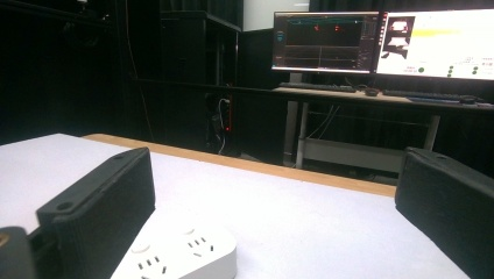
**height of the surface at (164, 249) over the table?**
around 26mm

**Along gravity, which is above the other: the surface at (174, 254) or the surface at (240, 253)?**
the surface at (174, 254)

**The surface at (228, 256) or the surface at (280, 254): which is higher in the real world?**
the surface at (228, 256)

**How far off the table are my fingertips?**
around 140mm

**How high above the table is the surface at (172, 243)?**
around 26mm

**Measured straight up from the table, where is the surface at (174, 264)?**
around 26mm

